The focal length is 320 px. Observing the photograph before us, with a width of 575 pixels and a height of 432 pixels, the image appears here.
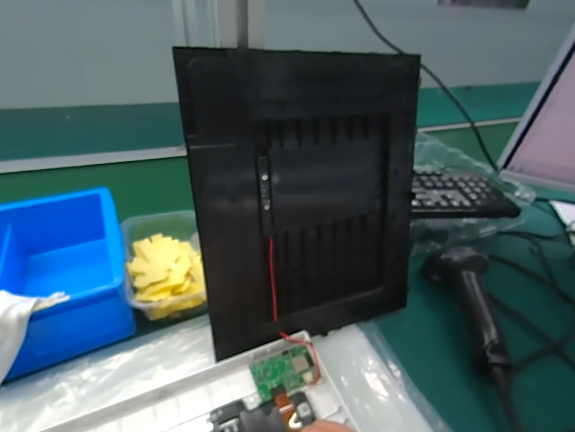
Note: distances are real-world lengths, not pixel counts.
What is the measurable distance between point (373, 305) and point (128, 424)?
0.916 ft

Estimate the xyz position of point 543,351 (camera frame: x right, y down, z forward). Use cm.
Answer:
(29.8, 15.8, 37.1)

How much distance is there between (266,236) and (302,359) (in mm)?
140

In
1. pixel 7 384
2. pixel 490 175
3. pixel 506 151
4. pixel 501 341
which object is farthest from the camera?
pixel 490 175

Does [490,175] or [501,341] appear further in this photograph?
[490,175]

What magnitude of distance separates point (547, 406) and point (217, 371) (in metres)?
0.33

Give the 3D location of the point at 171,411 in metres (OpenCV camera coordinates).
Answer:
(-0.106, 0.179, 0.291)

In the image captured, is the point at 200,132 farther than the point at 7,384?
No

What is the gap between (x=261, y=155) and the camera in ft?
0.94

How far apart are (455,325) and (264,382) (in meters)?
0.23

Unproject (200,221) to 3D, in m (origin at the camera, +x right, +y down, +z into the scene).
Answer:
(-0.076, 0.005, 0.280)

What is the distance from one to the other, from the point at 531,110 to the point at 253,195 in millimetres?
469

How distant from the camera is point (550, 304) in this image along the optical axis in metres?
0.41

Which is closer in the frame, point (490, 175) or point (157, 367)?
point (157, 367)

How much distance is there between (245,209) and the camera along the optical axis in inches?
11.52

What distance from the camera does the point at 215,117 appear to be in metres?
0.26

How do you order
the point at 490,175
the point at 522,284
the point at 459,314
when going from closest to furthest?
the point at 459,314 < the point at 522,284 < the point at 490,175

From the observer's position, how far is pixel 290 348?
0.34 m

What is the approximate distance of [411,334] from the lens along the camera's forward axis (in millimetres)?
384

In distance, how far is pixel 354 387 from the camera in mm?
321

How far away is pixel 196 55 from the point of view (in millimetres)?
245

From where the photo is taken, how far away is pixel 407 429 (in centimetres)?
29.3

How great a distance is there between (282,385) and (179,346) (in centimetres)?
11.7
